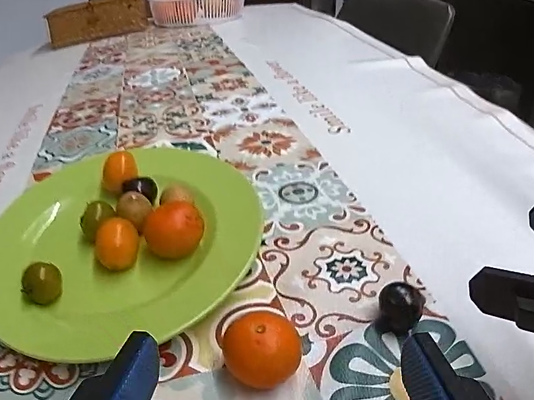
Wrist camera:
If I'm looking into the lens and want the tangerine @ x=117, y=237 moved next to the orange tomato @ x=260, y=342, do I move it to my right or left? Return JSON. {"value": "left"}
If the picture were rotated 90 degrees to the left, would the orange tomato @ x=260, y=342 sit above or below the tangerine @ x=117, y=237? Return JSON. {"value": "above"}
